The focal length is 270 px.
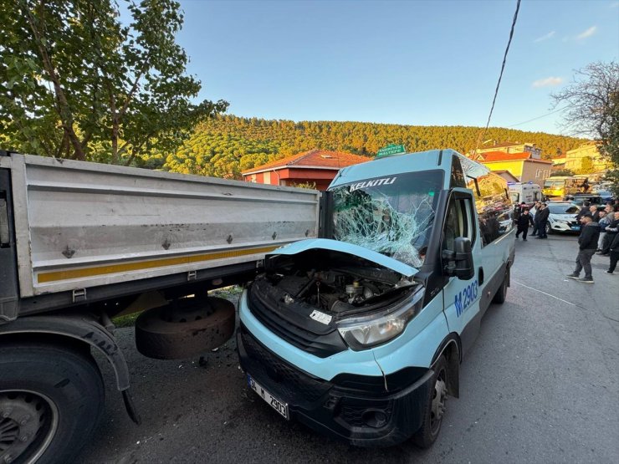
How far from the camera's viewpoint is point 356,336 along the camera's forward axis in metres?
1.86

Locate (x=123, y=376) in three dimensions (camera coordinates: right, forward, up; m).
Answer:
(-1.36, 2.01, -1.06)

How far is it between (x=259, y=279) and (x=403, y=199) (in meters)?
1.77

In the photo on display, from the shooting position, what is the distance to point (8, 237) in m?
1.50

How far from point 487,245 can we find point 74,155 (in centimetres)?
706

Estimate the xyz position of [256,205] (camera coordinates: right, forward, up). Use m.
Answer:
(-0.60, 3.11, 0.30)

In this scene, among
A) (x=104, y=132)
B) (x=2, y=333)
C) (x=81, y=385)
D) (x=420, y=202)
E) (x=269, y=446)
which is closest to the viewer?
(x=2, y=333)

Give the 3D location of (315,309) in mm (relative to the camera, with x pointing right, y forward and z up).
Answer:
(50, 2172, -615)

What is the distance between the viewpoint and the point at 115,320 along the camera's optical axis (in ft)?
14.0

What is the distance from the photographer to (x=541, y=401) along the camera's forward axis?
2814 mm

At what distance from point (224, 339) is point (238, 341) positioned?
50 cm

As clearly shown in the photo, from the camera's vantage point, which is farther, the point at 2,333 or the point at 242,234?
the point at 242,234

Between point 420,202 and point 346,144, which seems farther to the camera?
point 346,144

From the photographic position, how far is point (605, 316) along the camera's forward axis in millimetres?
5055

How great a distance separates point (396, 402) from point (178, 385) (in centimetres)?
238

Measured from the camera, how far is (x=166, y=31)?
529 centimetres

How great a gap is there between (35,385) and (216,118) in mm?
6536

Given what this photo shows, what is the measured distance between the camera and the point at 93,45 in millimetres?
4336

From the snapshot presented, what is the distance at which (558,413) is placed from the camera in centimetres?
266

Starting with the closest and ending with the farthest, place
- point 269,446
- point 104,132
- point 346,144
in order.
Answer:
point 269,446
point 104,132
point 346,144

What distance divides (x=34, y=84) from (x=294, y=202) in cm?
345

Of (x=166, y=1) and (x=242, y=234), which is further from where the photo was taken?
(x=166, y=1)

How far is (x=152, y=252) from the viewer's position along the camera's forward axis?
2.19 m
